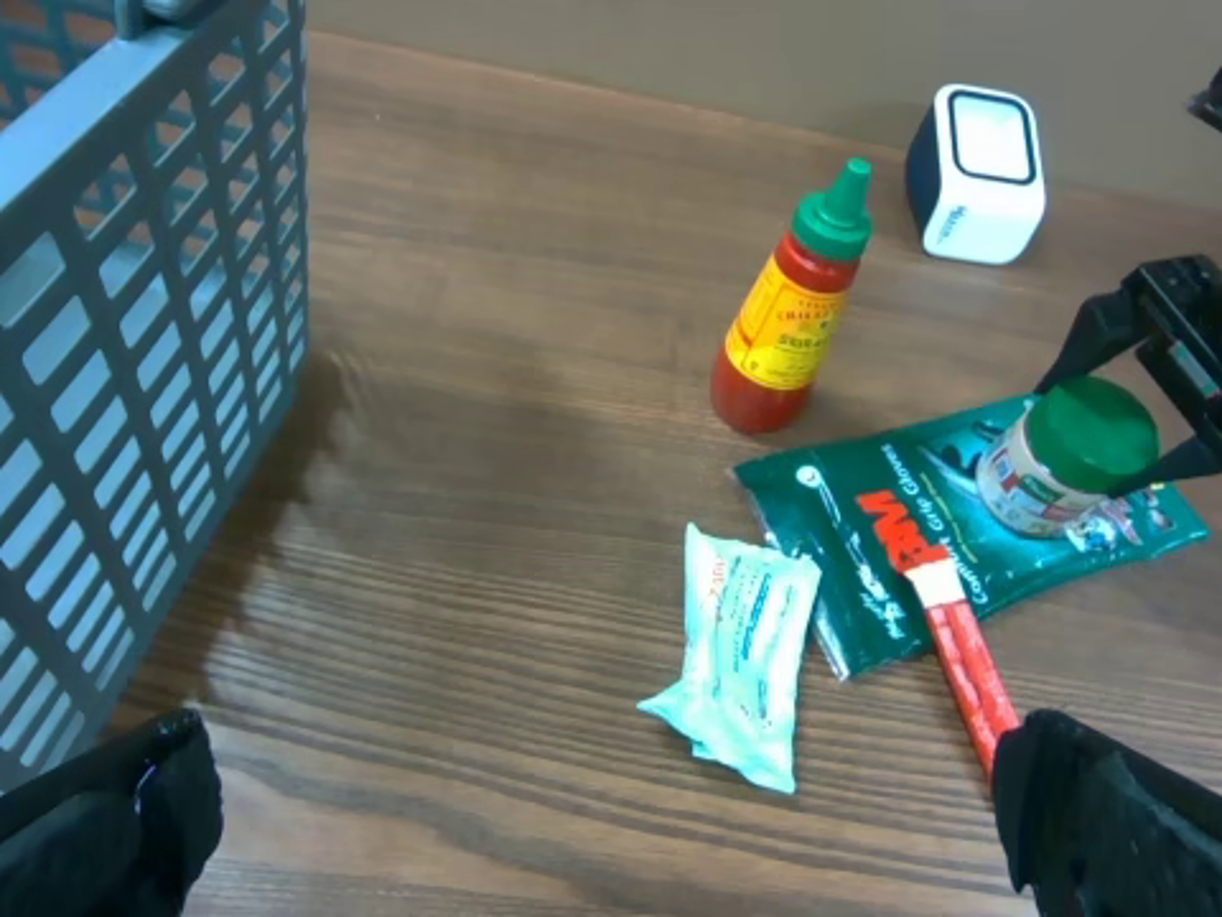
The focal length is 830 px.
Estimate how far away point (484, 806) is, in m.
0.375
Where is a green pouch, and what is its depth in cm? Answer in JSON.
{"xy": [912, 462], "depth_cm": 51.9}
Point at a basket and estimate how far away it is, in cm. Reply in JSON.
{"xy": [52, 143], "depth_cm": 18.7}
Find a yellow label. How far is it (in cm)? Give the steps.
Position in the image: (777, 342)
Edge pixels: (741, 308), (825, 350)
Size in pixels = sqrt((825 - 741)**2 + (350 - 308)**2) = 94 px
Real size ~ 5.4 cm
Depth = focal length * real size / size in pixels = 830 * 5.4 / 94 = 47.7 cm
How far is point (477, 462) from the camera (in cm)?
48.1
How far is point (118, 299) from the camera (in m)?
0.251
